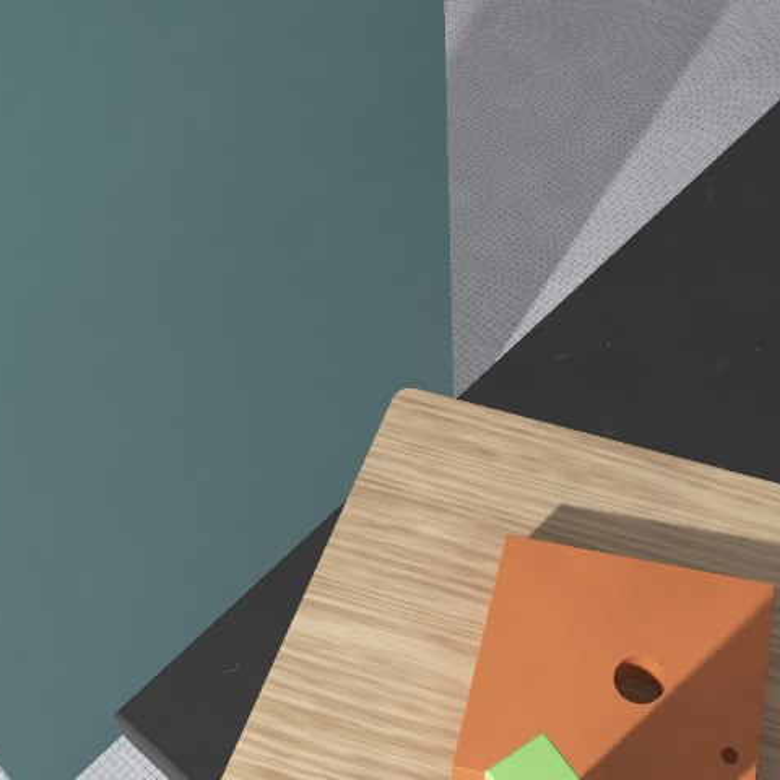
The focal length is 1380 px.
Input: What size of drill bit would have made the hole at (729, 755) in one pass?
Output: 0.7 cm
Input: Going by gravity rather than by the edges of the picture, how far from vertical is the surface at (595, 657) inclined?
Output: 90 degrees
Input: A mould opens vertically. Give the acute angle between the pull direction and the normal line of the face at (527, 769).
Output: 0 degrees
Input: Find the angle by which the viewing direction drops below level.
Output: 53 degrees
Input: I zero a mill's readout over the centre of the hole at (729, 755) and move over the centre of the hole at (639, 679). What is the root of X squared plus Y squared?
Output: 5.1 cm
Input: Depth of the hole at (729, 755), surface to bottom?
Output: 0.5 cm
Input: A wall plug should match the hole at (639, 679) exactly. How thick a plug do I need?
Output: 2.3 cm
